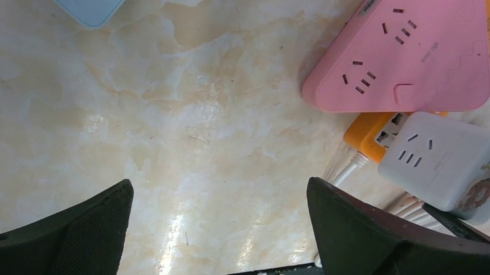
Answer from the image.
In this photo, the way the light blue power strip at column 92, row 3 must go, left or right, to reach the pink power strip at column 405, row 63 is right.
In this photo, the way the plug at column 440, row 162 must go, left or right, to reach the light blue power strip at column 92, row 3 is left.
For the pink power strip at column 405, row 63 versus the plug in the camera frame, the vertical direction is up.
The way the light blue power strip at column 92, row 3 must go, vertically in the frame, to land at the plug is down.
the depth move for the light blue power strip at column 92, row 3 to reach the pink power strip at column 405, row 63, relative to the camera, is farther
